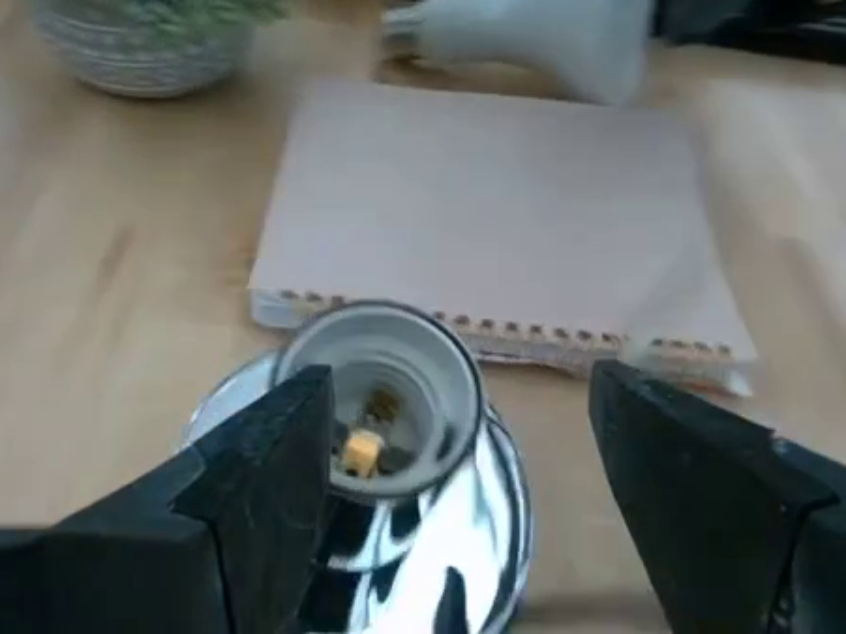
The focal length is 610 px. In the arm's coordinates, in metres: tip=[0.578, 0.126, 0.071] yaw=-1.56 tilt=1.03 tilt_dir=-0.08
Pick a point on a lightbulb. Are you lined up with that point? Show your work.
Lightbulb: at (529, 19)
Going straight down, the gripper lands at: (402, 526)
Error right in the image ≈ 0.051 m
Error up in the image ≈ 0.214 m
Image right, in the arm's axes = (cos(yaw), sin(yaw)) = (cos(-1.56), sin(-1.56)) = (0.011, -1.000)
Image up, in the arm's axes = (-sin(yaw), cos(yaw)) = (1.000, 0.011)
Move = error right × image right + error up × image up = 0.051 × (0.011, -1.000) + 0.214 × (1.000, 0.011) = (0.215, -0.049) m
Goal = tip + move = (0.578, 0.126) + (0.215, -0.049) = (0.793, 0.077) m
Distance to move = √(0.215² + (-0.049)²) = 0.221 m
Lined up (within 0.02 m)? 0.221 ≥ 0.02, so no
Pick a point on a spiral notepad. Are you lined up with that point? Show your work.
Spiral notepad: at (501, 212)
Going straight down, the gripper lands at: (402, 526)
Error right in the image ≈ 0.039 m
Error up in the image ≈ 0.125 m
Image right, in the arm's axes = (cos(yaw), sin(yaw)) = (cos(-1.56), sin(-1.56)) = (0.011, -1.000)
Image up, in the arm's axes = (-sin(yaw), cos(yaw)) = (1.000, 0.011)
Move = error right × image right + error up × image up = 0.039 × (0.011, -1.000) + 0.125 × (1.000, 0.011) = (0.125, -0.038) m
Goal = tip + move = (0.578, 0.126) + (0.125, -0.038) = (0.703, 0.088) m
Distance to move = √(0.125² + (-0.038)²) = 0.131 m
Lined up (within 0.02 m)? 0.131 ≥ 0.02, so no
